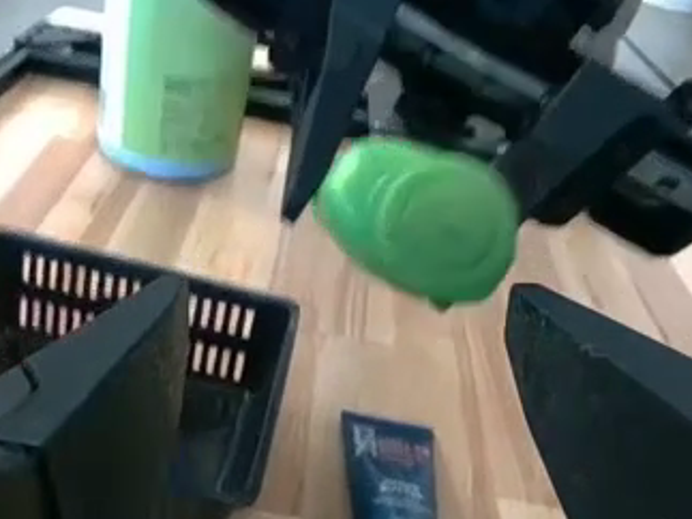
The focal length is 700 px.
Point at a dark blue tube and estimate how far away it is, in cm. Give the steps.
Position in the image: (390, 447)
Opposite edges: (352, 498), (436, 495)
Size in pixels = √((436 - 352)² + (498 - 495)²) = 84 px
Physical size ≈ 3.6 cm
Depth = focal length · physical size / size in pixels = 700 · 3.6 / 84 = 30.0 cm
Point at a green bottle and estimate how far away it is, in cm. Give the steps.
Position in the image: (418, 211)
Opposite edges: (331, 170), (511, 260)
Size in pixels = √((511 - 331)² + (260 - 170)²) = 201 px
Physical size ≈ 3.5 cm
Depth = focal length · physical size / size in pixels = 700 · 3.5 / 201 = 12.2 cm
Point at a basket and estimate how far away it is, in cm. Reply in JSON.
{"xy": [22, 290], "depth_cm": 33.8}
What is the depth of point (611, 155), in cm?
19.0
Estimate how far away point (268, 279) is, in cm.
42.3
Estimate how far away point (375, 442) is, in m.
0.317
